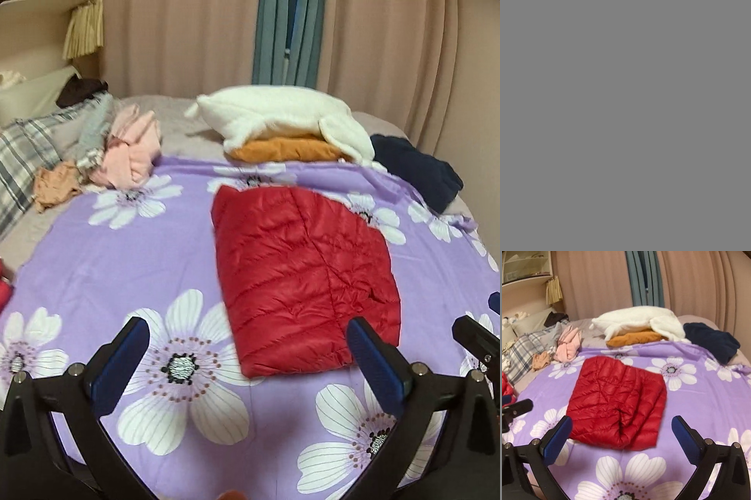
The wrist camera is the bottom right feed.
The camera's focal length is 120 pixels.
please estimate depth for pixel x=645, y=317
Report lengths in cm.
Its depth is about 59.7 cm.

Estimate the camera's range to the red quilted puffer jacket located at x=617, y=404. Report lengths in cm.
Around 23.9 cm.

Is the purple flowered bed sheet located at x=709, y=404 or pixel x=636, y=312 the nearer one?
Closer: the purple flowered bed sheet located at x=709, y=404

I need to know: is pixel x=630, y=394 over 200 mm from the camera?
yes

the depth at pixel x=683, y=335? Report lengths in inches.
23.3 in.

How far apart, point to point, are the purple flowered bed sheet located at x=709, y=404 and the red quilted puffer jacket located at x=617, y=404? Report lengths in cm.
approx 30.9 cm

